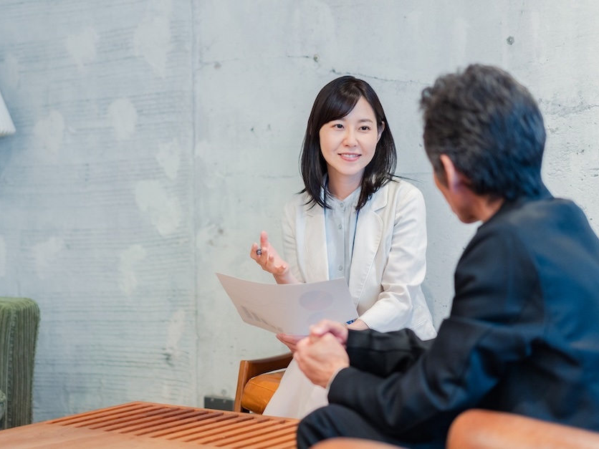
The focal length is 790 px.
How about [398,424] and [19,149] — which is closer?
[398,424]

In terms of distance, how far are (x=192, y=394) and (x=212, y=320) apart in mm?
317

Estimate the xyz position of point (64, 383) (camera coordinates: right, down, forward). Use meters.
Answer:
(-1.02, 0.69, 3.42)

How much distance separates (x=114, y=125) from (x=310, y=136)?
1058mm

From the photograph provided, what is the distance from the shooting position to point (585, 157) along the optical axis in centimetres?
246

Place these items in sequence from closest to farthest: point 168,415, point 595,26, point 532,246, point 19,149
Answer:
point 532,246 < point 168,415 < point 595,26 < point 19,149

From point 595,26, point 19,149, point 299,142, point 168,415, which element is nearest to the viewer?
point 168,415

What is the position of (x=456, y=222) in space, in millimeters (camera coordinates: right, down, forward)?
(532, -7, 2691)

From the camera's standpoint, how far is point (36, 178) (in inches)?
136

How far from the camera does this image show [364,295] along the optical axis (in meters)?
2.50

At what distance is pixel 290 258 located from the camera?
2.64 metres

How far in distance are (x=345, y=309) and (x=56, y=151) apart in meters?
1.89

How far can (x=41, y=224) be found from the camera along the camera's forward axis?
3450mm

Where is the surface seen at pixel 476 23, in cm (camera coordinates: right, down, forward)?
(58, -66, 261)

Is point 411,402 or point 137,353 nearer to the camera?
point 411,402

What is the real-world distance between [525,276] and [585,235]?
16cm

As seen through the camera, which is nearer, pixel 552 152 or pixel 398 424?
pixel 398 424

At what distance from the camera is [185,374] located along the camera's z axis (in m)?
3.17

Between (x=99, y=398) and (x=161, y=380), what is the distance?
0.33 meters

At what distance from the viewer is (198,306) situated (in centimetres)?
313

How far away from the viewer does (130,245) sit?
3262 mm

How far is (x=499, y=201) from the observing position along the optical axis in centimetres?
123

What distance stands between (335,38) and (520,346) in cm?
195
